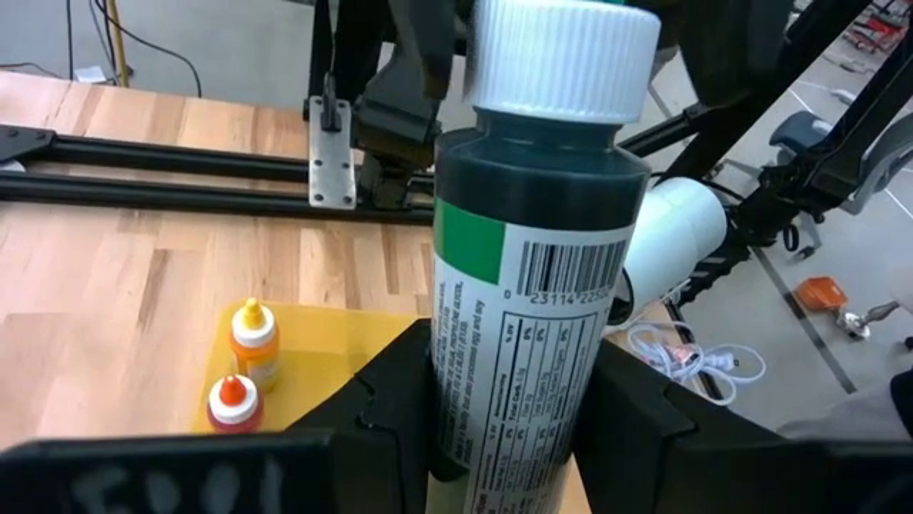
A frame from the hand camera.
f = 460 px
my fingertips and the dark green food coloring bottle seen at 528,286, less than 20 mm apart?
no
